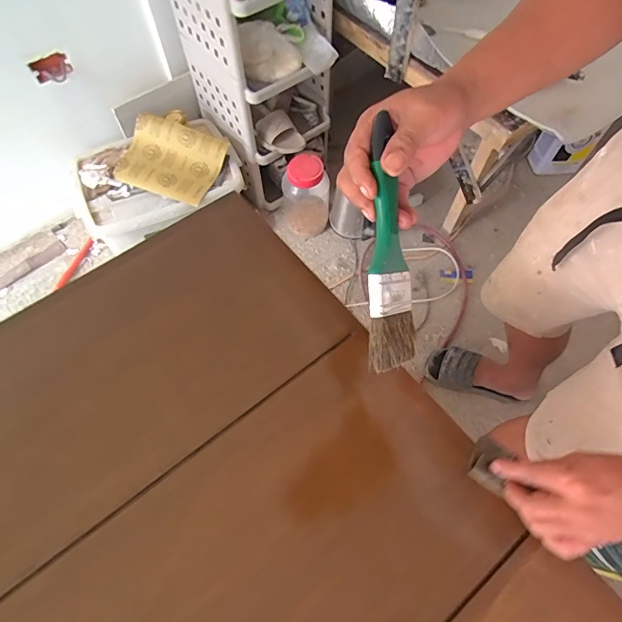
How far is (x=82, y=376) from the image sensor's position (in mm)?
516

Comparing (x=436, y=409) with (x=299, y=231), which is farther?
(x=299, y=231)

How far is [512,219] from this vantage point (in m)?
1.433

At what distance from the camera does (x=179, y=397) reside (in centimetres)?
50.7

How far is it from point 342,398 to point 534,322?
0.456 m

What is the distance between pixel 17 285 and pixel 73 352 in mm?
969

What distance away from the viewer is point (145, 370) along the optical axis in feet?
1.699

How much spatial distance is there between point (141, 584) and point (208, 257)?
0.397 m

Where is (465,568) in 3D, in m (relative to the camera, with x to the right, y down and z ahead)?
(0.163, 0.272, 0.425)

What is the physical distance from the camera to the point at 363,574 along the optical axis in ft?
1.396

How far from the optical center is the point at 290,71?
1089 millimetres

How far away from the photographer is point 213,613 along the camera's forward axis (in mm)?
399

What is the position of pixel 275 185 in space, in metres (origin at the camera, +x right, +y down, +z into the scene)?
(-0.120, -0.425, 1.370)

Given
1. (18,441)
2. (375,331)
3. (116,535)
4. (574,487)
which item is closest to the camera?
(375,331)

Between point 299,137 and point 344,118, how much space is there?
715 mm

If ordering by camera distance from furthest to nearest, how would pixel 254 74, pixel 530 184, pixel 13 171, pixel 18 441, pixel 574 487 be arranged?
pixel 530 184 → pixel 13 171 → pixel 254 74 → pixel 18 441 → pixel 574 487

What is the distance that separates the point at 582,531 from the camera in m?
0.388

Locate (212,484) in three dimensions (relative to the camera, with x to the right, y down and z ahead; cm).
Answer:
(-11.0, 19.3, 45.0)

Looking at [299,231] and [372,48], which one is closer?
[372,48]

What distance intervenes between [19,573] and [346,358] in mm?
421

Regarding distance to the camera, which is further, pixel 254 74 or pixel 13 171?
pixel 13 171

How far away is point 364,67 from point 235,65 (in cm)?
104.6

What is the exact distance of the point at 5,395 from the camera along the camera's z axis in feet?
1.622
